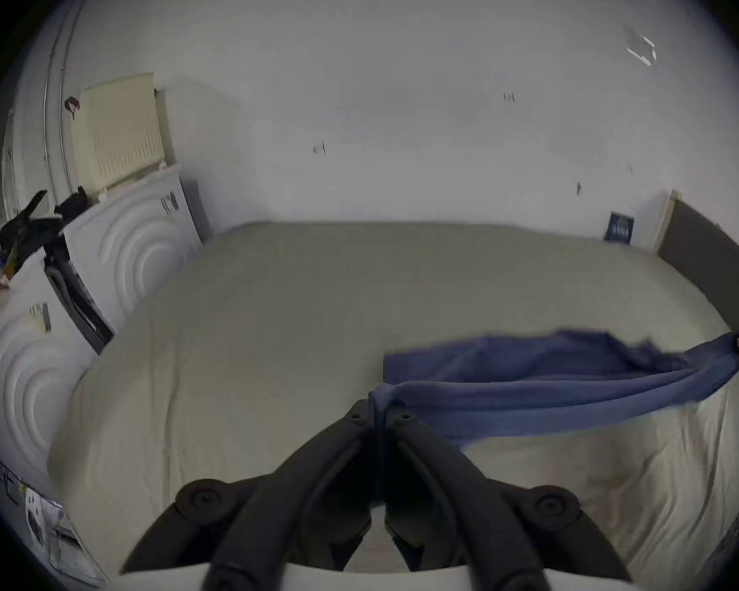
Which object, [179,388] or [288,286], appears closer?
[179,388]

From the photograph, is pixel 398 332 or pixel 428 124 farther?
pixel 428 124

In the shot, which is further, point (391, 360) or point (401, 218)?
point (401, 218)

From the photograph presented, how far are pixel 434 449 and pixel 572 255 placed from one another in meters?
0.823

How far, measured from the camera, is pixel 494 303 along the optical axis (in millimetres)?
435

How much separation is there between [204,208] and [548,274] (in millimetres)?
1356

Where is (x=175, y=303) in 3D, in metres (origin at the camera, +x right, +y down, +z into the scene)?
(-0.498, 0.018, 0.504)

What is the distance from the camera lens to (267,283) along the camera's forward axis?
0.540 metres

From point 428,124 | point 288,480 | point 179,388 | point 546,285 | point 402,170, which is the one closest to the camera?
point 288,480

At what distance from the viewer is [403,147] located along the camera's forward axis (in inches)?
27.87

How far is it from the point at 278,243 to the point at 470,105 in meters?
0.756

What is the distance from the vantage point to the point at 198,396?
0.303m

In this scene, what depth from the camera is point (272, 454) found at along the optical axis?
0.241 metres

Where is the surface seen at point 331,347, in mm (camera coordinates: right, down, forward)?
(-60, 81, 377)

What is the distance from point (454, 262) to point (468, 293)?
0.425 ft

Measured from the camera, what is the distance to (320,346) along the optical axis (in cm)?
37.9

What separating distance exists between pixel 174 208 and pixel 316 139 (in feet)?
2.033

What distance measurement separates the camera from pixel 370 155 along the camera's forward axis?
0.742 m

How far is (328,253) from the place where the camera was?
644 mm

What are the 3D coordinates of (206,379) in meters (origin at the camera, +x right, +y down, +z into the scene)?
(-0.268, 0.135, 0.329)

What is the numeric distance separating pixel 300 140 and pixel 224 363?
30.00 inches

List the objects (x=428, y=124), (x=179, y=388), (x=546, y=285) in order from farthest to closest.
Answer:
1. (x=428, y=124)
2. (x=546, y=285)
3. (x=179, y=388)

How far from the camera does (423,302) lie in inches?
17.79
